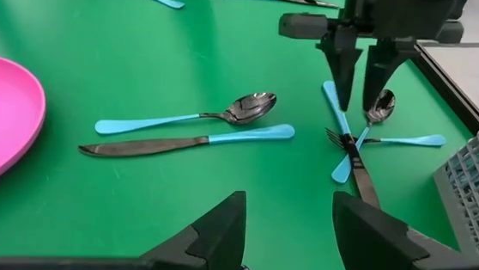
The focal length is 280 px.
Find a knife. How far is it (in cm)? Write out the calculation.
Pixel: (131, 148)
Edge pixels: (84, 153), (295, 131)
Apparent span = sqrt((295 - 84)^2 + (153 - 131)^2) = 212 px
Actual span ≈ 22.7 cm
Depth = focal length * actual span / apparent span = 280 * 22.7 / 212 = 30.0 cm
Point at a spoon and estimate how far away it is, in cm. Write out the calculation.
Pixel: (250, 107)
Edge pixels: (105, 134), (274, 104)
Apparent span = sqrt((274 - 105)^2 + (134 - 104)^2) = 172 px
Actual span ≈ 18.6 cm
Depth = focal length * actual span / apparent span = 280 * 18.6 / 172 = 30.3 cm
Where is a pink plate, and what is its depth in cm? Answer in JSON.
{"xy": [15, 90], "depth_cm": 29.4}
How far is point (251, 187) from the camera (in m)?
0.284
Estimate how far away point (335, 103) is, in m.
0.376
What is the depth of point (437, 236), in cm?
28.3
